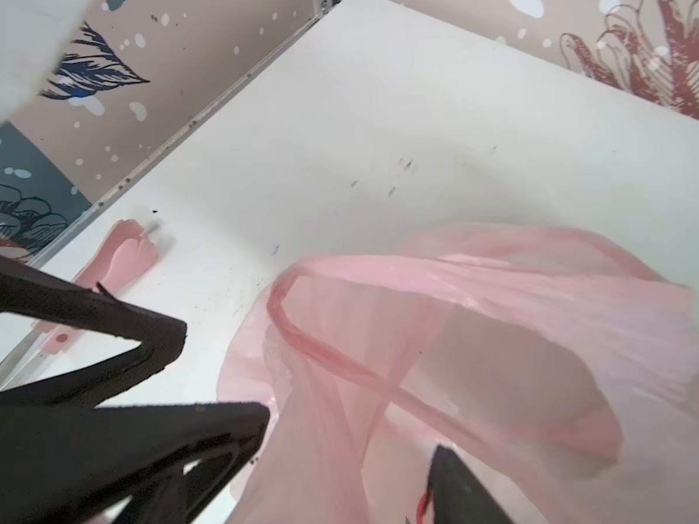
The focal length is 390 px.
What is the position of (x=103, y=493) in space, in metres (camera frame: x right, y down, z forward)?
(-0.043, 0.037, 0.065)

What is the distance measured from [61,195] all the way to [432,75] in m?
0.47

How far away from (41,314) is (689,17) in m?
0.56

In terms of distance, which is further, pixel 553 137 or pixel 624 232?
pixel 553 137

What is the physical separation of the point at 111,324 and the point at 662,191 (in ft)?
1.55

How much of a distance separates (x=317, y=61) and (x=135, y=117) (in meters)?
0.24

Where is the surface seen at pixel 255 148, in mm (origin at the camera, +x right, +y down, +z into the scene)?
(-109, -123, 440)

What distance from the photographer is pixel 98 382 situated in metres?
0.12

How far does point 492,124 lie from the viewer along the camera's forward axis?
0.44m

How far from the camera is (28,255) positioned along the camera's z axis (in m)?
0.43

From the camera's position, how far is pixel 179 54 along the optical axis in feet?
1.52

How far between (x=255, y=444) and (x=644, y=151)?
47.1cm

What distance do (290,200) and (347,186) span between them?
2.42 inches

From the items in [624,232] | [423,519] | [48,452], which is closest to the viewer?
[48,452]

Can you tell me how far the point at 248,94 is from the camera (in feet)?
1.57

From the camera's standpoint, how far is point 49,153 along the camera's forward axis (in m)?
0.40

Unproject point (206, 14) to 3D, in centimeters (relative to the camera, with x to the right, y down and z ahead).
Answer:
(-18.0, -29.3, 46.6)

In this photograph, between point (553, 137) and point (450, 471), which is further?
point (553, 137)

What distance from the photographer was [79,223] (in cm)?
46.3

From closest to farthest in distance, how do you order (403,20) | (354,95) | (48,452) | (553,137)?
1. (48,452)
2. (553,137)
3. (354,95)
4. (403,20)

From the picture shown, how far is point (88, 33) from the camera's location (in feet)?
1.21

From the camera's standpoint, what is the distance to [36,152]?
1.267 ft
